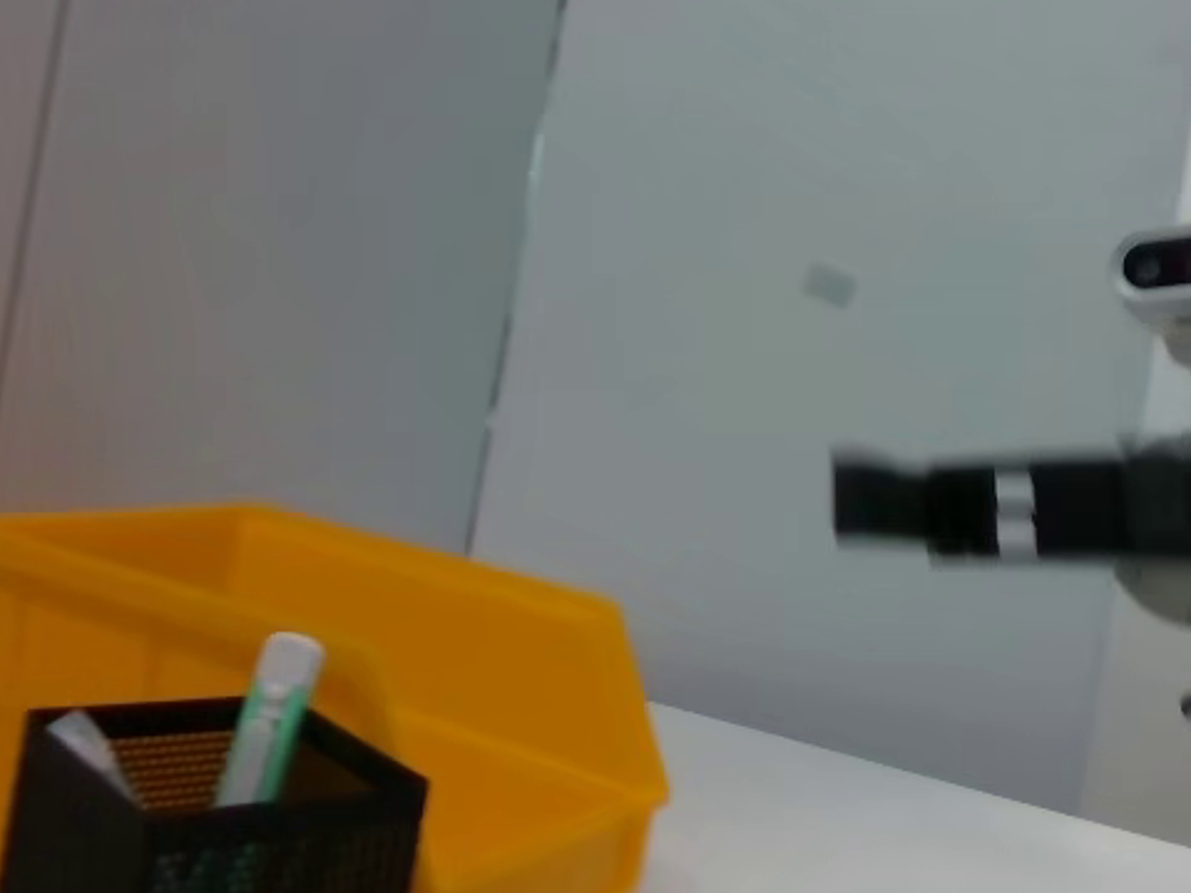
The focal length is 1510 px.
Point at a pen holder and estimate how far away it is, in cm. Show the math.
Location: (331, 846)
Edges: (13, 804), (423, 804)
Size in the image = 423 - 13 = 410 px
Real size ≈ 9.5 cm
Distance = focal length * real size / size in the image = 1510 * 9.5 / 410 = 35.0 cm
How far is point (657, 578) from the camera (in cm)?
94.6
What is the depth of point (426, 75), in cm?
82.4
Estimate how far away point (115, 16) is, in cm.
60.6
